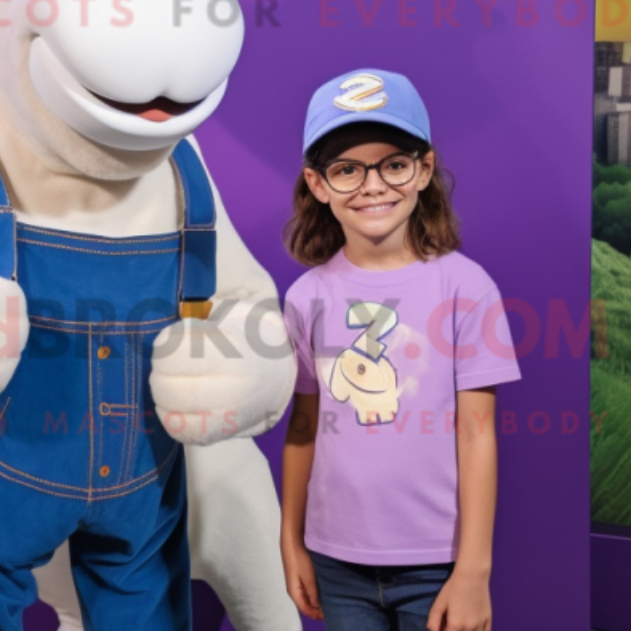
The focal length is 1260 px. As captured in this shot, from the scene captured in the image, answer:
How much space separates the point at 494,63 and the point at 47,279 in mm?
1184

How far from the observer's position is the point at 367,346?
1.59 metres

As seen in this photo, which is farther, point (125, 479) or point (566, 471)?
point (566, 471)

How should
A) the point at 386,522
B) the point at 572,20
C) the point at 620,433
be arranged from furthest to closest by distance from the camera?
the point at 620,433, the point at 572,20, the point at 386,522

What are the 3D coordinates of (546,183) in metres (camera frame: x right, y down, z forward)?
(0.45, -0.26, 2.52)

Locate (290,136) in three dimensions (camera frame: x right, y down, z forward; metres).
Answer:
(-0.05, -0.35, 2.52)

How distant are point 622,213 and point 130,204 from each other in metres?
1.57

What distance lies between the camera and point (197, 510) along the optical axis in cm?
203

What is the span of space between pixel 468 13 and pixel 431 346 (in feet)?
3.69

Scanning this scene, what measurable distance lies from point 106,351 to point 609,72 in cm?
171

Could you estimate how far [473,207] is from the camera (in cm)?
254

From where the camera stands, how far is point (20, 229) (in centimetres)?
164

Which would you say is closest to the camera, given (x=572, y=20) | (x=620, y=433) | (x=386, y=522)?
(x=386, y=522)

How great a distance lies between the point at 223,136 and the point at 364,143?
0.94 metres

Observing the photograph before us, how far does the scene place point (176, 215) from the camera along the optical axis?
70.3 inches

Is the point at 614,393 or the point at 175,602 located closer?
the point at 175,602

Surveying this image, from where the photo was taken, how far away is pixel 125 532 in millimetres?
1724

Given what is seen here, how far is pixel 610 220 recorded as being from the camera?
2978 mm

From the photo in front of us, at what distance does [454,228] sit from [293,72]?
95 cm

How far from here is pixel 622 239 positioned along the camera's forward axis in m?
2.97

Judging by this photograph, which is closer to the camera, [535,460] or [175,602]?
[175,602]

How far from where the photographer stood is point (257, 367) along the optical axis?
166 cm

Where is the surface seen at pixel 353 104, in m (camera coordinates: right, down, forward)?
(0.05, -0.26, 1.59)
